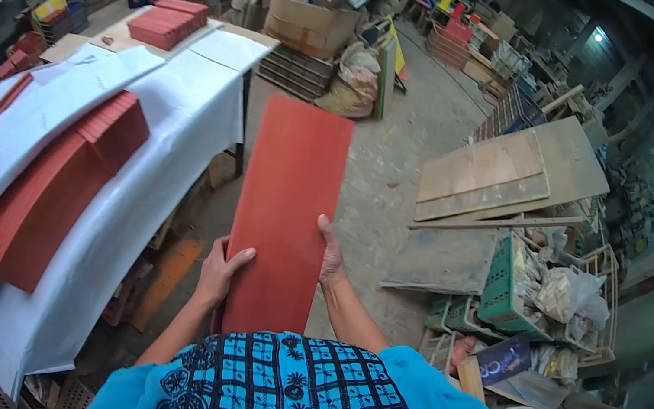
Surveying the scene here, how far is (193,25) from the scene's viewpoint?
0.809 m

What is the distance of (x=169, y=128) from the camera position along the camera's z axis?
643mm

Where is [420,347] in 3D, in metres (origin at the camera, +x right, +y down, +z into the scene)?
(0.543, 0.796, 1.283)

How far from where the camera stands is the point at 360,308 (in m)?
0.409

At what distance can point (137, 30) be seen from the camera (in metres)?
0.748

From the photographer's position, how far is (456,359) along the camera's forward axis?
96.5cm

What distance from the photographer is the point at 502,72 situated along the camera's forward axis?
258.3 cm

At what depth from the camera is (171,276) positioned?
1077 millimetres

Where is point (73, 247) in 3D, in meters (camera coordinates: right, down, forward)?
(-0.615, 0.108, 0.422)

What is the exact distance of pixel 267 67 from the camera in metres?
1.703

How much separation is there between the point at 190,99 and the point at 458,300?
140.3cm

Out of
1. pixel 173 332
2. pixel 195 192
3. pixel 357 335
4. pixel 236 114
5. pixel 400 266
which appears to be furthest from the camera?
pixel 400 266

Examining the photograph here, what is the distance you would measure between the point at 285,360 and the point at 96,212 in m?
0.605

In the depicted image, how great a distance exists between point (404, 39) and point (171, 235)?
311.6 centimetres

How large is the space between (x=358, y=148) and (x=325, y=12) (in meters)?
0.927

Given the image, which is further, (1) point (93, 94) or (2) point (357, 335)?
(1) point (93, 94)

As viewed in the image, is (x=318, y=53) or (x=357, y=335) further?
(x=318, y=53)

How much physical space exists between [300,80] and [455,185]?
125.0 cm

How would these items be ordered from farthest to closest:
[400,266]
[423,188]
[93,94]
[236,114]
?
[423,188] → [400,266] → [236,114] → [93,94]

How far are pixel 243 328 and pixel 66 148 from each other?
569 mm

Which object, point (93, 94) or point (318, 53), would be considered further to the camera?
point (318, 53)

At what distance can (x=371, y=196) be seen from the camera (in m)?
1.622

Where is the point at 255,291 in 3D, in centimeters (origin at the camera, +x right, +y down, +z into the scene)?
(-11.1, 13.7, 39.4)
